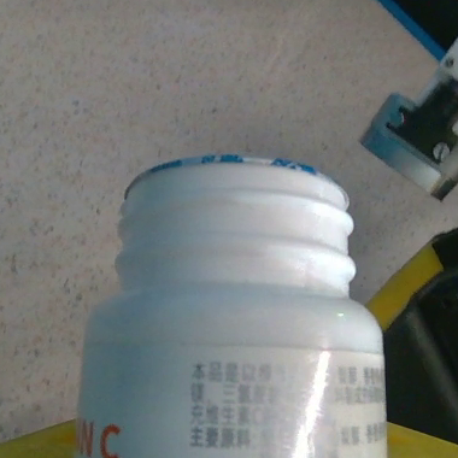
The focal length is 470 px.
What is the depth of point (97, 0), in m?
0.395
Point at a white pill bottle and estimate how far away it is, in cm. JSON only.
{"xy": [233, 420], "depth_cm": 5.4}
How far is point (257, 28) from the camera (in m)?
0.473
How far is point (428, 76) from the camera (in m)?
0.566
